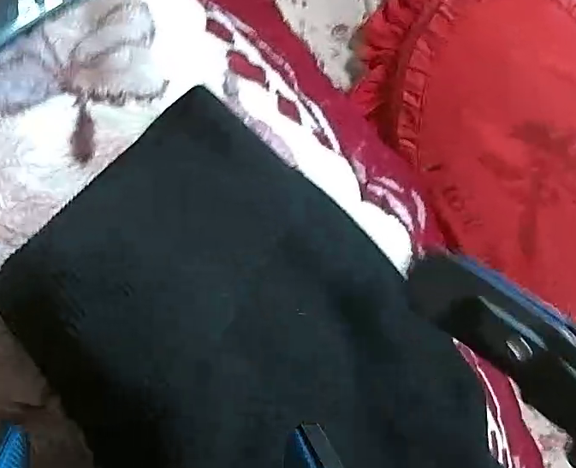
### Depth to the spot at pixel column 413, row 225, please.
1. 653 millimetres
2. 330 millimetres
2

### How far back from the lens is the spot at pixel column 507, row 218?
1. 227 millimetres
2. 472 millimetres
2

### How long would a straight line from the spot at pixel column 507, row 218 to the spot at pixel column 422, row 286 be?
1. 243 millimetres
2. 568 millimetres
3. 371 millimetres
3

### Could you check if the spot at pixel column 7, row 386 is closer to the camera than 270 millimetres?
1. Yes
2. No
1

